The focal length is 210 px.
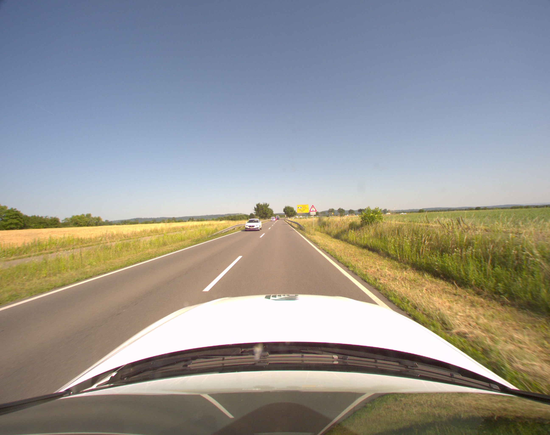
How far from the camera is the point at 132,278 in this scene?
18.1 ft

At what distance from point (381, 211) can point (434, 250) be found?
7.03m

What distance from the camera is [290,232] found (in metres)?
20.8

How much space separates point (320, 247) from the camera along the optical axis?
10234 mm

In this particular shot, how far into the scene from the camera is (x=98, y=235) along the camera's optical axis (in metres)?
15.8

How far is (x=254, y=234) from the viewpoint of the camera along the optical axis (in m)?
19.3

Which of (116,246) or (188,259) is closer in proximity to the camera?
(188,259)

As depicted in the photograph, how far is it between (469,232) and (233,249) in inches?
349

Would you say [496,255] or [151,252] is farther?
[151,252]

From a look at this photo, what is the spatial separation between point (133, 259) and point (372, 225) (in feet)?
39.8

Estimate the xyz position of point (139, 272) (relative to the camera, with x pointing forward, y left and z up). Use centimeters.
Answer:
(609, 414, -165)

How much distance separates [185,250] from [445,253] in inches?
407

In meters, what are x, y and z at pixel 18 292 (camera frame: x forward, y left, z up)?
(4.44, 5.61, -1.63)

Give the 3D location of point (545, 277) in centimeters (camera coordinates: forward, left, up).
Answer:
(383, -496, -112)

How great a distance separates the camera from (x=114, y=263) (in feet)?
24.9

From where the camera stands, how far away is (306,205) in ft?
143

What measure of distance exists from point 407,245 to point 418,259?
0.91 m

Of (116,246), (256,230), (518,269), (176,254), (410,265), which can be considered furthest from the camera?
(256,230)

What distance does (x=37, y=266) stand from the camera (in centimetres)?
695

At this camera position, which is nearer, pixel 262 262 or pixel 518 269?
pixel 518 269

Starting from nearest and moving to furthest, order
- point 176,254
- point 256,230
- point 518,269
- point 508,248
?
point 518,269, point 508,248, point 176,254, point 256,230

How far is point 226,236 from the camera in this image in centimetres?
1786

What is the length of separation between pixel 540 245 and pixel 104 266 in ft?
38.7
